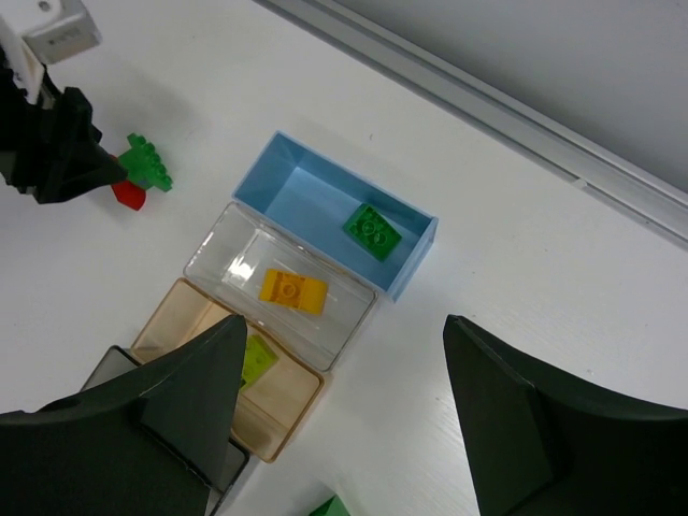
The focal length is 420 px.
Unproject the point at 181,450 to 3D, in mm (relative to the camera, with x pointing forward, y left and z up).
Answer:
(92, 37, -41)

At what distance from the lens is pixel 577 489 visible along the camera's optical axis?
0.065m

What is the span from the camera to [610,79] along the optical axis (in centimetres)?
36.6

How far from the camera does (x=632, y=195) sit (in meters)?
0.408

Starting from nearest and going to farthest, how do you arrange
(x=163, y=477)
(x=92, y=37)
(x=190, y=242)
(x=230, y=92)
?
(x=163, y=477) → (x=92, y=37) → (x=190, y=242) → (x=230, y=92)

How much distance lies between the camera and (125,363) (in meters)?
0.377

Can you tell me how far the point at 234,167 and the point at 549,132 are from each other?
0.335 metres

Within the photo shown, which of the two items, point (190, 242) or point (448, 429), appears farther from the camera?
point (190, 242)

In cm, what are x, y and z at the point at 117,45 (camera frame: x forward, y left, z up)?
(51.9, 29.1, 27.0)

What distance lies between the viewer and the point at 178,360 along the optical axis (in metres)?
0.100

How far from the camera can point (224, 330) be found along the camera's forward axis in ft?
0.414

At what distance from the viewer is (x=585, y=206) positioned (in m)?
0.399

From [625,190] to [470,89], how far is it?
189mm

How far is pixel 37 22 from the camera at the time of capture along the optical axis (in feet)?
0.838

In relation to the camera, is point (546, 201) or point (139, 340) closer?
point (139, 340)

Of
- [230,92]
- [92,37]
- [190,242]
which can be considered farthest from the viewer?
[230,92]

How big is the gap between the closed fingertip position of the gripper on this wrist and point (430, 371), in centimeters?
26.4

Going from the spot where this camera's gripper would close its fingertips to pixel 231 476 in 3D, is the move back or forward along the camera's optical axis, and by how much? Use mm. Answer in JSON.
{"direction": "forward", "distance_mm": 185}

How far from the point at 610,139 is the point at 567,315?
190 mm

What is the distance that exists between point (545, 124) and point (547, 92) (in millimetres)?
31

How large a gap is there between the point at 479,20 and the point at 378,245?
9.35 inches

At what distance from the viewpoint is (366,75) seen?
461 mm

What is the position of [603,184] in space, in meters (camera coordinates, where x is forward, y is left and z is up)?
(0.414, -0.249, 0.078)

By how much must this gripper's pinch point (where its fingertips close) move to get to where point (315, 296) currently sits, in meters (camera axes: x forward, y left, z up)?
(0.249, 0.031, -0.009)

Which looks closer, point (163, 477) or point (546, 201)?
point (163, 477)

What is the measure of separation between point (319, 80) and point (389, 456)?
394mm

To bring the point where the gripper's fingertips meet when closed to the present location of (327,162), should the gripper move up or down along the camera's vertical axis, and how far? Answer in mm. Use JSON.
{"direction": "up", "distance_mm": 111}
